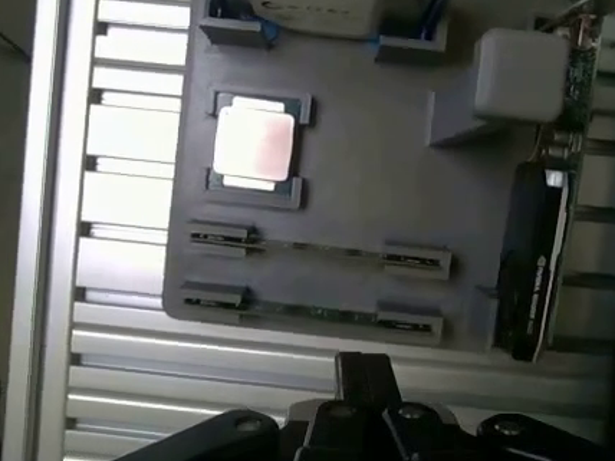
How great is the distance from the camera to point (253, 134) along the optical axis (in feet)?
1.02

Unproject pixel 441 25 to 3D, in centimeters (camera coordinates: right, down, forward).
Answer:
(6.7, -10.3, 27.9)

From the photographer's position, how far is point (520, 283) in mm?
260

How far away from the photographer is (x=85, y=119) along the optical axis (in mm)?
337

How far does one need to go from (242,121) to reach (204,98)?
0.104 ft

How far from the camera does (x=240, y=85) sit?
32.2 cm

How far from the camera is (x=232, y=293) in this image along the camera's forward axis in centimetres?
31.3

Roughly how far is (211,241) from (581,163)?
7.37 inches

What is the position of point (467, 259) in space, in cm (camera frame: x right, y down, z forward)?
(9.2, 1.6, 32.4)

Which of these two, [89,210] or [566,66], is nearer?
[566,66]

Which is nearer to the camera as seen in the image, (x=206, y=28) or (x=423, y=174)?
(x=206, y=28)

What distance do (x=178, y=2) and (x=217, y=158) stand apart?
10.0 centimetres

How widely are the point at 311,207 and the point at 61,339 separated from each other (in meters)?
0.17

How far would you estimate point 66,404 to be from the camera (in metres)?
0.35

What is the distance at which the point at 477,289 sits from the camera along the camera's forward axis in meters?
0.32

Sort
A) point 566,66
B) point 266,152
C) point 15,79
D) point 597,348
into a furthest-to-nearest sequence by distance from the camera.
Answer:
point 15,79
point 597,348
point 266,152
point 566,66

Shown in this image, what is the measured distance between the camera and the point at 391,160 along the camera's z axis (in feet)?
1.06

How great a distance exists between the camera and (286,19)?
29.4cm

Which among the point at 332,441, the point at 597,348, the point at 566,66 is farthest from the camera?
the point at 597,348

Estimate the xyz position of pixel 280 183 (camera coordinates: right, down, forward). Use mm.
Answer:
(-15, -26, 314)

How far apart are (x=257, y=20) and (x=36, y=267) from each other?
7.77 inches

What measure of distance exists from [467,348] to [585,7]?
0.630ft

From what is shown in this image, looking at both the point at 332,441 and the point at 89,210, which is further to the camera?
the point at 89,210
